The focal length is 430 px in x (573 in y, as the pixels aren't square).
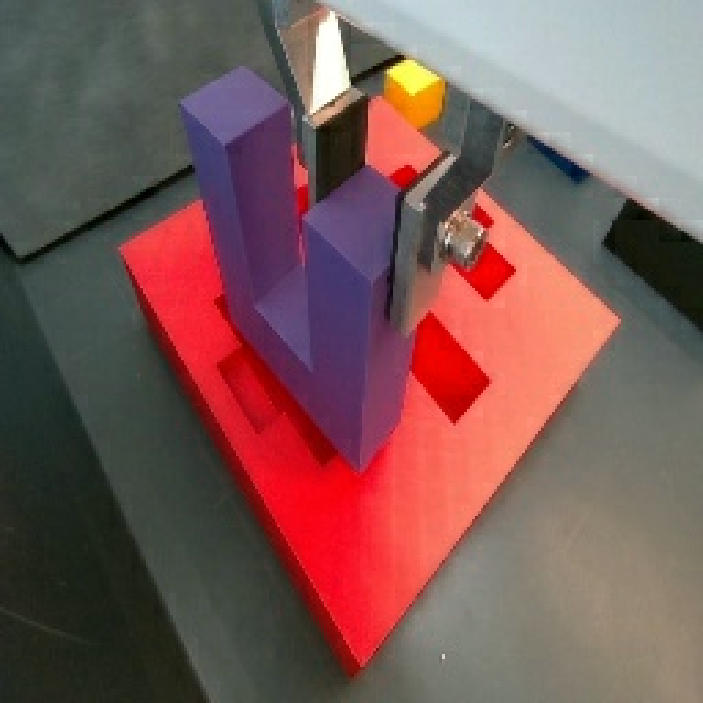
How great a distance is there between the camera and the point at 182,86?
14.59 inches

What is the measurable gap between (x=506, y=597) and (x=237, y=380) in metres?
0.190

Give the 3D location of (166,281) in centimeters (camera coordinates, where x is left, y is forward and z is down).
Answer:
(10.7, 26.0, -3.3)

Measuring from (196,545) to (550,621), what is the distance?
8.07 inches

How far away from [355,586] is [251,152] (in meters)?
0.145

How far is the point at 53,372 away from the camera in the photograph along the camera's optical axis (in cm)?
27.8

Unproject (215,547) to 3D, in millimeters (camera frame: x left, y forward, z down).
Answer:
(73, 245, 83)

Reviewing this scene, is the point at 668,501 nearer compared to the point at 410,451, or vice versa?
the point at 410,451

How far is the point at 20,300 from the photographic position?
29.5 centimetres

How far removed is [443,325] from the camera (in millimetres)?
263

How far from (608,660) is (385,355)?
199 millimetres

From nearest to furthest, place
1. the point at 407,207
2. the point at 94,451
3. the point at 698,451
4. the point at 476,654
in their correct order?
the point at 407,207, the point at 476,654, the point at 94,451, the point at 698,451

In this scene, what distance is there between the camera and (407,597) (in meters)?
0.193

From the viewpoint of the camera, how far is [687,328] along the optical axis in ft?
1.151

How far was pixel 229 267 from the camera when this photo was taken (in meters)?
0.208

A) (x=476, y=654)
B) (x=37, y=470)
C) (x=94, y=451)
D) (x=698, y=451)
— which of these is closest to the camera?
(x=37, y=470)

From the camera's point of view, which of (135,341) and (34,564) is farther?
(135,341)

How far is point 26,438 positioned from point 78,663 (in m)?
0.095

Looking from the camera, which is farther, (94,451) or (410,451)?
(94,451)

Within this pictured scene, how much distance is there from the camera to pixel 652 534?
27.1 centimetres

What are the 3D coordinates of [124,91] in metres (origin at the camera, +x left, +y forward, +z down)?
(0.178, 0.347, -0.161)

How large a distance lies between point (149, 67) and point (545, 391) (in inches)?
14.04

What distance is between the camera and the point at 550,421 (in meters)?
0.301
